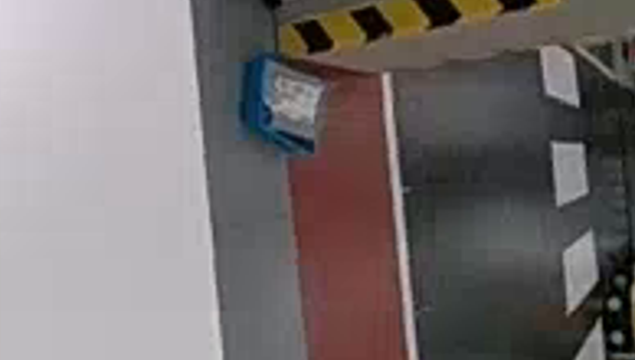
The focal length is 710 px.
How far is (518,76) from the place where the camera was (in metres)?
5.452

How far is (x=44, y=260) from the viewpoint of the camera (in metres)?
0.320

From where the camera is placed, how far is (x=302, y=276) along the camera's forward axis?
7.314ft

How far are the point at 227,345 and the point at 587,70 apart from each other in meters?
7.994

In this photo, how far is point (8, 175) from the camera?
30.5 centimetres

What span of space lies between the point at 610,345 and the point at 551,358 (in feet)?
10.498

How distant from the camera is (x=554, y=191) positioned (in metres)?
6.336

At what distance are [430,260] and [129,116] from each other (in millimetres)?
3059

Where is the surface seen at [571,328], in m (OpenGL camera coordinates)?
(2.145, -1.283, -6.431)

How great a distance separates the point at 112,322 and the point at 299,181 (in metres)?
1.915

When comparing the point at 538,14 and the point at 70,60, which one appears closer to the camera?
the point at 70,60

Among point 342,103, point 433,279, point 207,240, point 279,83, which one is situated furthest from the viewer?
point 433,279

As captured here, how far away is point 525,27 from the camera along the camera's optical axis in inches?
86.73

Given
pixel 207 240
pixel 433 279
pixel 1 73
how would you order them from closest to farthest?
pixel 1 73 < pixel 207 240 < pixel 433 279

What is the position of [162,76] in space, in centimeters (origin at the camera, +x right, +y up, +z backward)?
(-9.1, 6.0, -40.5)

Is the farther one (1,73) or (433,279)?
(433,279)

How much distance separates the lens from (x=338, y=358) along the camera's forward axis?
241.6 cm

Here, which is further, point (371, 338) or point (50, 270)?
point (371, 338)

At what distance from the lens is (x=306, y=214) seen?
2295 mm

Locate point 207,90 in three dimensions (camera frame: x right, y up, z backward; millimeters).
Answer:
(-293, 237, -1844)

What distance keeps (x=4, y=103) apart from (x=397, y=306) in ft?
8.942

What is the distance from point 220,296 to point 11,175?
5.081 feet

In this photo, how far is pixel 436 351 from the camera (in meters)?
3.293
